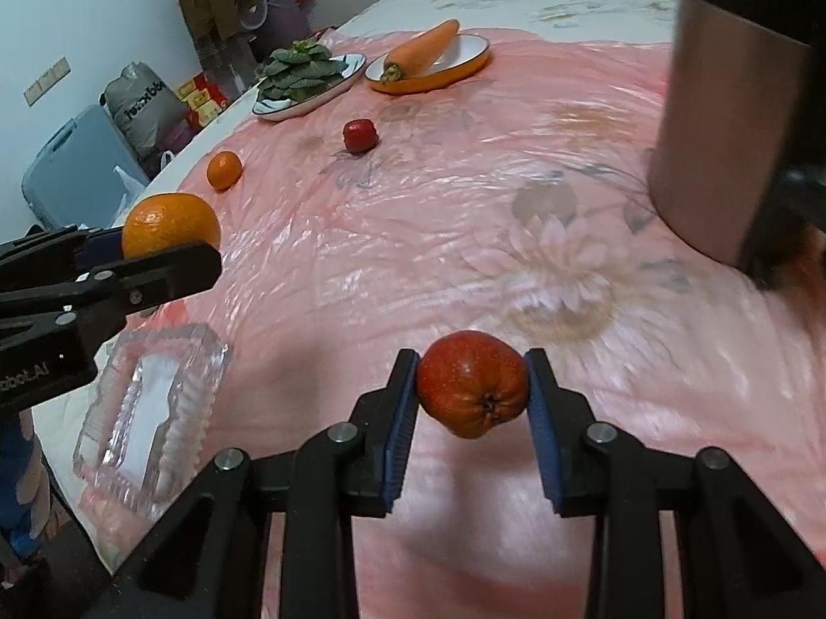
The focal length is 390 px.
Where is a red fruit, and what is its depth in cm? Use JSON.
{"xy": [469, 380], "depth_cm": 9.8}
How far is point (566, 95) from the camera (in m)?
0.35
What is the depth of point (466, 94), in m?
0.39
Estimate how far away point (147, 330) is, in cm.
24.1
